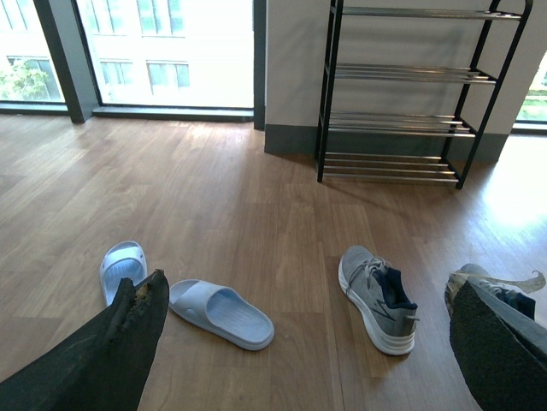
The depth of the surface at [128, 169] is 4.0 feet.
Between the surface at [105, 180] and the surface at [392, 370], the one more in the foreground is the surface at [392, 370].
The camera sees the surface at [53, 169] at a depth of 4.0 feet.
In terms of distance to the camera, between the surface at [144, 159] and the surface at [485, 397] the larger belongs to the surface at [144, 159].
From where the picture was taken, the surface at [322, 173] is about 4.0 feet away.
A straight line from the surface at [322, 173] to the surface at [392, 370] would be 2.4 feet long.
